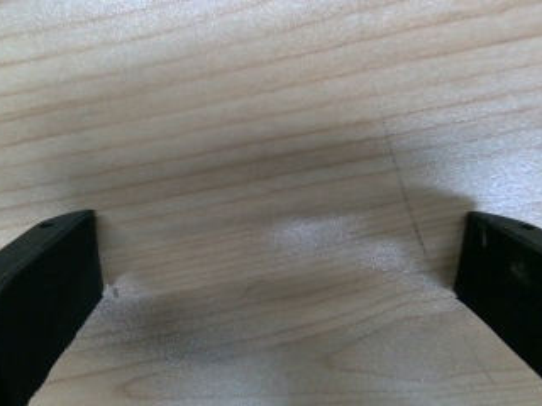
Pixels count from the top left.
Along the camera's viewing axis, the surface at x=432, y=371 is 4.2 inches out.
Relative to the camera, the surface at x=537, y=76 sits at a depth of 3.4 inches.
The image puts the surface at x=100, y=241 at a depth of 3.5 inches.
